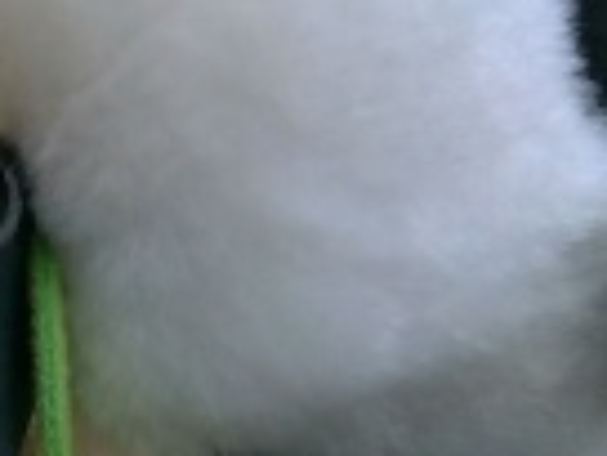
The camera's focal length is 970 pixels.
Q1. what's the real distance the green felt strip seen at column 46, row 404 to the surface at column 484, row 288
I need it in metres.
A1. 0.042 meters

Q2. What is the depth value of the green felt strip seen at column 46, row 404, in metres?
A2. 0.086 meters

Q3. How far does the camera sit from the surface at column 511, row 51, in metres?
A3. 0.089 meters

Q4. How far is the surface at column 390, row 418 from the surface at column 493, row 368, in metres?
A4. 0.011 meters

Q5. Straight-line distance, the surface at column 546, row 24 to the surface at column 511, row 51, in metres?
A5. 0.004 meters

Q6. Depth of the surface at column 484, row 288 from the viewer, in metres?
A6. 0.094 meters

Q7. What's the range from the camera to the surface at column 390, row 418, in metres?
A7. 0.097 meters

